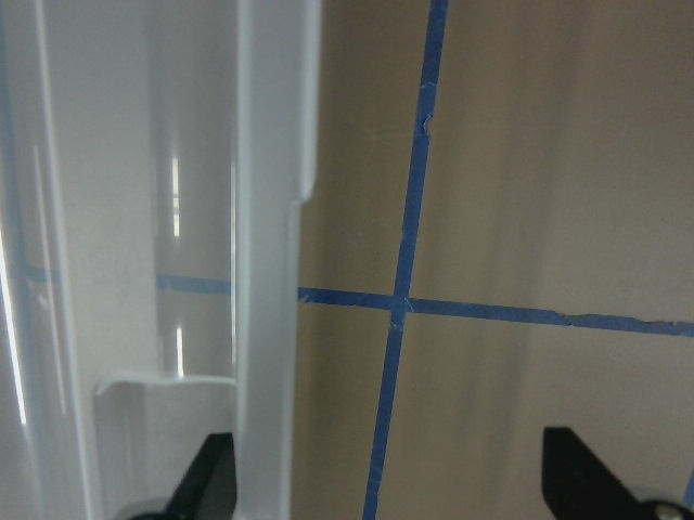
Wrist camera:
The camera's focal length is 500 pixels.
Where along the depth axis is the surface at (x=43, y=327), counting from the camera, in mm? 332 mm
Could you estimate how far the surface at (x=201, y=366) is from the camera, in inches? 13.5 in
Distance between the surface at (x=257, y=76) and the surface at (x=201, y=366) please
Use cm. 19.2 cm
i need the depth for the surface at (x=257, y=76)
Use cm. 28.9 cm
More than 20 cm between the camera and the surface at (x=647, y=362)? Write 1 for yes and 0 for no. 1
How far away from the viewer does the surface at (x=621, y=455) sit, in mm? 367 mm
